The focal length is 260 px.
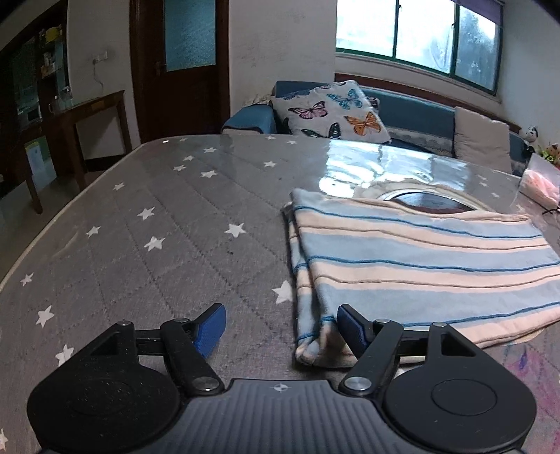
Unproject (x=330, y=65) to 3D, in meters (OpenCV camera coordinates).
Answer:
(0.372, -1.227, 1.669)

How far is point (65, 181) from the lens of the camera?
6.763 feet

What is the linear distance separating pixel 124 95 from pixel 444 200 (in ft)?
8.099

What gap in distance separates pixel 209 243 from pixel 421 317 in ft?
0.676

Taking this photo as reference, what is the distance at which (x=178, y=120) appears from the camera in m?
2.097

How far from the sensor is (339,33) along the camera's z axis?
6.585 feet

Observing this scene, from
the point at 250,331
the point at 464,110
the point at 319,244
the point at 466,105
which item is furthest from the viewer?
the point at 466,105

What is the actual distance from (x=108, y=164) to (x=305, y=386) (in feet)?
9.271

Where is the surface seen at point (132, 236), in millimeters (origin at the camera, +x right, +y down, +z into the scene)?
(-166, 8, 261)

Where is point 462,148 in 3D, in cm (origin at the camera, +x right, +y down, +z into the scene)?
(139.7, -63.6, 158.6)

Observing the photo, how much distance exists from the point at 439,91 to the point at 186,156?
2.681 meters

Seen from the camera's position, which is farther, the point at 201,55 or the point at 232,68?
the point at 201,55

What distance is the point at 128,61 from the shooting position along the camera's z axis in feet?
5.318

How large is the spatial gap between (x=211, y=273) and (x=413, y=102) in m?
1.979

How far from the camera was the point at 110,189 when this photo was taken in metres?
0.362

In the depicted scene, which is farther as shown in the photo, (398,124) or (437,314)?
(398,124)

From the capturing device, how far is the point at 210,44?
189.2 cm

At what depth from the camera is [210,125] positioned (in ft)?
6.926

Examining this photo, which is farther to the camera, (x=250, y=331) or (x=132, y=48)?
(x=132, y=48)

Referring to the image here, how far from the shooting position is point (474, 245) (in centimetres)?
26.0

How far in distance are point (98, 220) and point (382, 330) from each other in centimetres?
35.2

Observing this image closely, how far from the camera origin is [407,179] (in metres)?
0.402

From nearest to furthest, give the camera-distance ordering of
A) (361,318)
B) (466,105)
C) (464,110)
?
(361,318)
(464,110)
(466,105)
